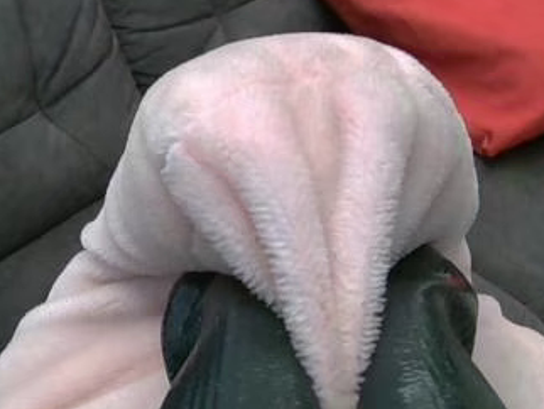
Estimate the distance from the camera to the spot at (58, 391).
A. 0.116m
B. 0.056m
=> A. 0.116m
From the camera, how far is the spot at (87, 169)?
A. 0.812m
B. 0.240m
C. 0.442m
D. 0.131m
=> A. 0.812m
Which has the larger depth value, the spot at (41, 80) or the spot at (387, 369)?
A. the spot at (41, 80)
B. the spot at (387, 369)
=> A. the spot at (41, 80)
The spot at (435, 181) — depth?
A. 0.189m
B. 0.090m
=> B. 0.090m
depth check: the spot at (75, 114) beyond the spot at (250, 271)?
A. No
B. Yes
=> B. Yes
